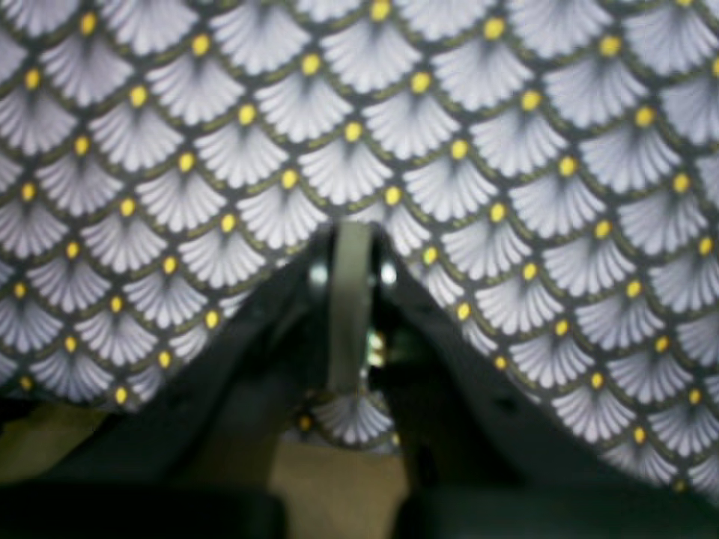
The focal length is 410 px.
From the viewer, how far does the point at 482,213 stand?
15.2 centimetres

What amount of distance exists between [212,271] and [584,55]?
153 mm

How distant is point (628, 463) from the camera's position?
0.567 ft

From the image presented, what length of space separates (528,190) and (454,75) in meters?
0.048

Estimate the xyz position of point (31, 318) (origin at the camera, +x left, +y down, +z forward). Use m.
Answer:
(0.134, 0.020, 0.158)

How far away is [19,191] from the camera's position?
5.84 inches

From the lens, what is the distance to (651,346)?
0.163 metres

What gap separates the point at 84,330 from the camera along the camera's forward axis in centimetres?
16.0

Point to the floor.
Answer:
(333, 478)

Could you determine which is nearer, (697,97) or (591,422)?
(697,97)

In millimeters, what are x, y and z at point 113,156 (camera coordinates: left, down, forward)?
(91, -42, 146)

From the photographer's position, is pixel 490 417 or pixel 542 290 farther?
pixel 542 290

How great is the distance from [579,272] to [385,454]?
0.350ft

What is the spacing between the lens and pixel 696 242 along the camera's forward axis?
154 mm

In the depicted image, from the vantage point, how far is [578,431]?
6.69 inches

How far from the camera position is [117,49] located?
0.138 m

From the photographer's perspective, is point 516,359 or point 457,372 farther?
point 516,359

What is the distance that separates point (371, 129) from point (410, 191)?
2.6cm
